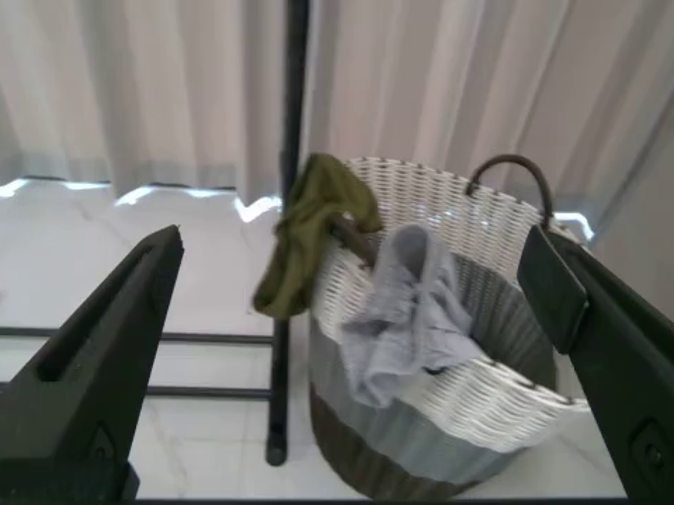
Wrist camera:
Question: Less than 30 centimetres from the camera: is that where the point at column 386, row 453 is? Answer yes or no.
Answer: No

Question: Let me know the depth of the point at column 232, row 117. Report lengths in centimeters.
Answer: Approximately 139 centimetres.

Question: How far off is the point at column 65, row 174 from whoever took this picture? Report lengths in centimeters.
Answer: About 146 centimetres.

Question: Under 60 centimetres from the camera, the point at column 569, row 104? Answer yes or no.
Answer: No

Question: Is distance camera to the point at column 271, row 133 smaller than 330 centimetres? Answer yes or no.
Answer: Yes

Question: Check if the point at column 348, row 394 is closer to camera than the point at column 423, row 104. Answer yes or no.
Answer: Yes

